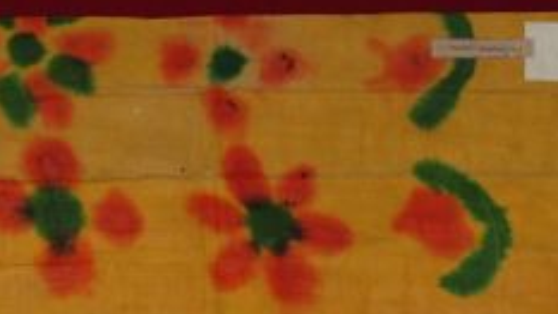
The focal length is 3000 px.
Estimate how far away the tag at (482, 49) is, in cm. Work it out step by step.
Endpoints: (431, 48), (532, 49)
True span ≈ 7.1 cm
Apparent span = √((532 - 431)² + (49 - 48)²) = 101 px
Depth = focal length · true span / apparent span = 3000 · 7.1 / 101 = 210.9 cm
